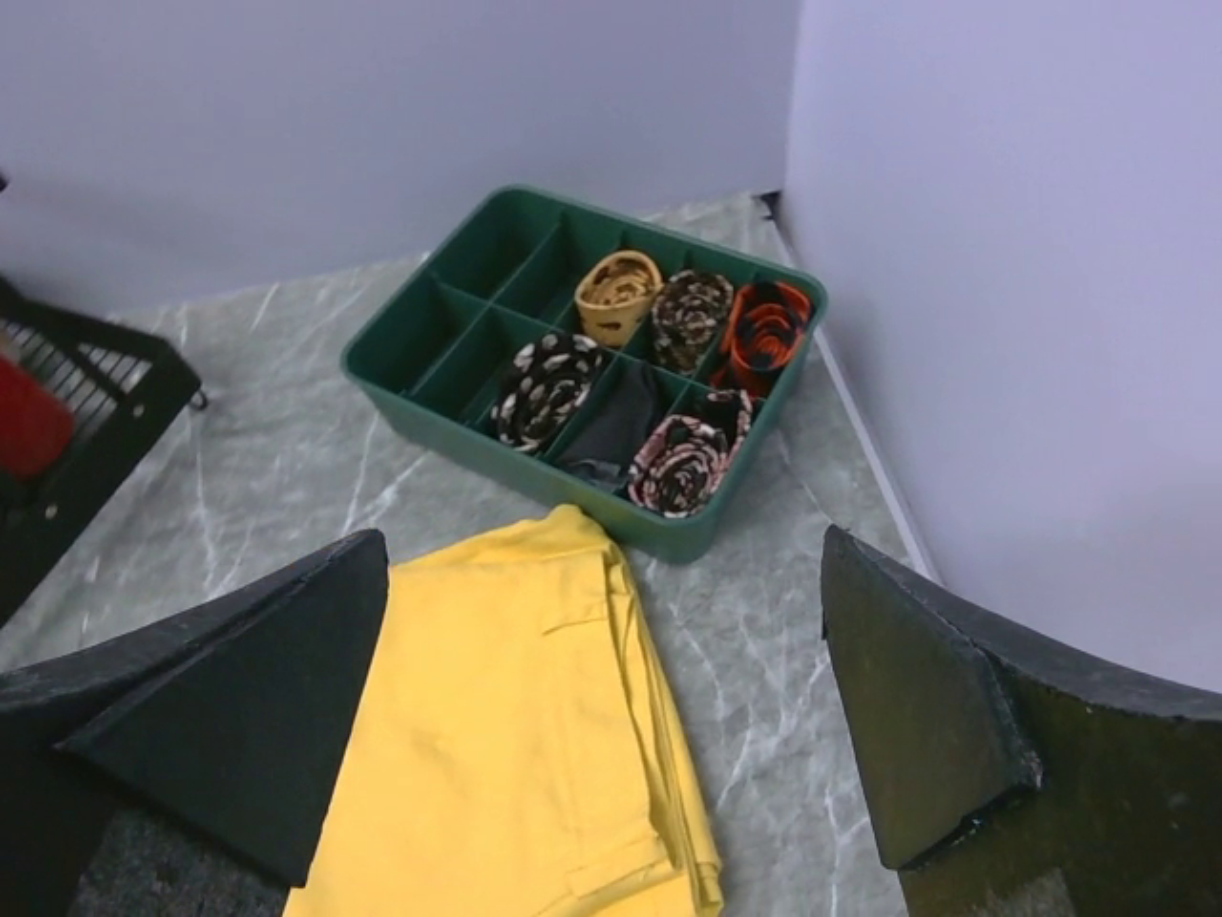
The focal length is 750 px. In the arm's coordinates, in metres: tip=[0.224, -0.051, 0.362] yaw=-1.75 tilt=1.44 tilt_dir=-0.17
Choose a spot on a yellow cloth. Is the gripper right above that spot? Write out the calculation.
Yellow cloth: pixel (516, 782)
Spot straight below the gripper: (676, 796)
Offset right in the picture ≈ -0.093 m
Offset up in the picture ≈ 0.009 m
Picture right, in the arm's axes = (cos(yaw), sin(yaw)) = (cos(-1.75), sin(-1.75)) = (-0.178, -0.984)
Picture up, in the arm's axes = (-sin(yaw), cos(yaw)) = (0.984, -0.178)
Move = offset right × picture right + offset up × picture up = -0.093 × (-0.178, -0.984) + 0.009 × (0.984, -0.178) = (0.025, 0.090) m
New position = tip + move = (0.224, -0.051) + (0.025, 0.090) = (0.249, 0.039) m
Distance to move = √(0.025² + 0.090²) = 0.093 m
Lined up (within 0.02 m)? 0.093 ≥ 0.02, so no
